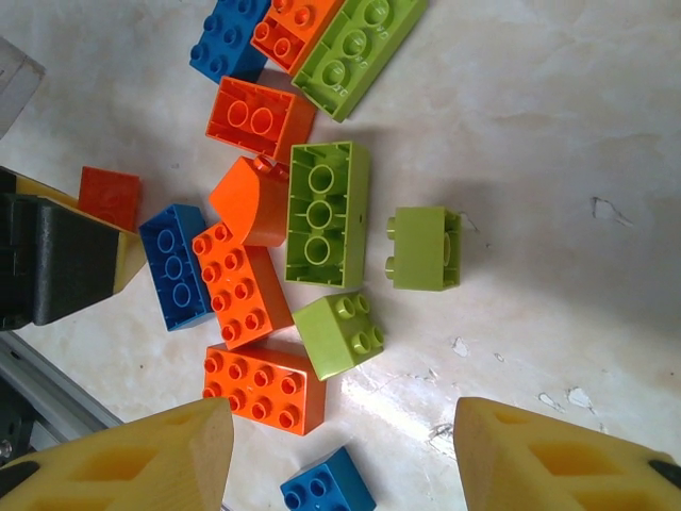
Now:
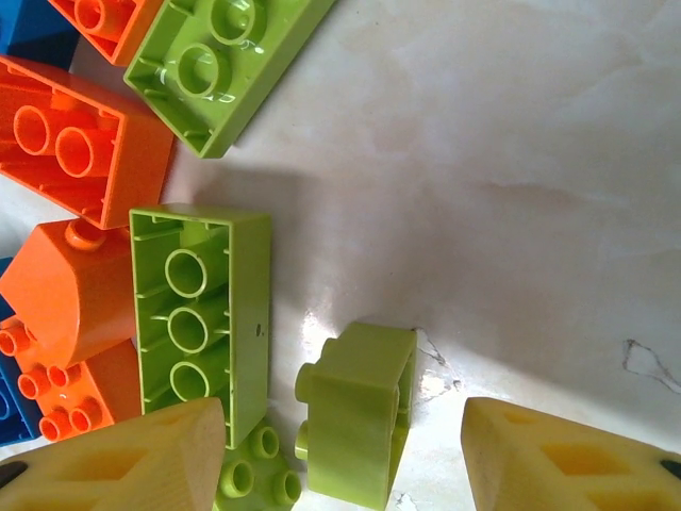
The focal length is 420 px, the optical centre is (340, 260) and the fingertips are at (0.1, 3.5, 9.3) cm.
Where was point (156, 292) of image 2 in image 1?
[300, 198]
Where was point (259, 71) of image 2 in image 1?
[364, 73]
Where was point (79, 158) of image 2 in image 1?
[263, 124]
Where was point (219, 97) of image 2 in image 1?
[341, 90]
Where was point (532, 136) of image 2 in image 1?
[520, 88]
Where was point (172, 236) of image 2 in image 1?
[311, 166]
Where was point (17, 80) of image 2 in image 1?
[233, 89]
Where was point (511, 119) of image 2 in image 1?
[507, 80]
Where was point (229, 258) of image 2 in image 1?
[349, 163]
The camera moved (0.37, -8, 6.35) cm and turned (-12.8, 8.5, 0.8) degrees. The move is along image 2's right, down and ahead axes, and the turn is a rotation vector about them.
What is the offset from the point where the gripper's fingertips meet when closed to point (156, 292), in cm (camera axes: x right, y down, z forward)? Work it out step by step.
Same point in image 1: (300, 198)
Lens distortion: small
Corrected for the turn = (300, 198) rotated by (12.8, -8.5, -0.8) degrees = (229, 95)
Disparity in y = 95 - 292 = -197 px
Pixels from centre = 95 - 260 = -165 px
Depth = (focal length * move down - pixels from centre * move ahead) / disparity = (420 * (-8) - (-165) * 6.35) / (-197) = (-3360 - (-1047.75)) / (-197) = -2312.25 / (-197) = 11.7 cm
Right of the camera = (x - centre x) * depth / focal length = (156 - 340) * 11.7 / 420 = -5.1 cm
Down from the camera = (y - centre y) * depth / focal length = (292 - 260) * 11.7 / 420 = 0.9 cm
Offset = (right, down, depth) - fingertips = (-5.1, 0.9, 11.7) - (0.1, 3.5, 9.3) = (-5.2, -2.6, 2.4) cm
Would the fingertips close on that exact spot? no
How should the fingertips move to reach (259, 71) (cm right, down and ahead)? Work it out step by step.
Same point in image 1: (364, 73)
Lens distortion: small
Corrected for the turn = (364, 73) rotated by (12.8, -8.5, -0.8) degrees = (297, -55)
Disparity in y = -55 - 71 = -126 px
Pixels from centre = -55 - 260 = -315 px
Depth = (focal length * move down - pixels from centre * move ahead) / disparity = (420 * (-8) - (-315) * 6.35) / (-126) = (-3360 - (-2000.25)) / (-126) = -1359.75 / (-126) = 10.8 cm
Right of the camera = (x - centre x) * depth / focal length = (259 - 340) * 10.8 / 420 = -2.1 cm
Down from the camera = (y - centre y) * depth / focal length = (71 - 260) * 10.8 / 420 = -4.9 cm
Offset = (right, down, depth) - fingertips = (-2.1, -4.9, 10.8) - (0.1, 3.5, 9.3) = (-2.2, -8.4, 1.5) cm
Would the fingertips close on that exact spot? no
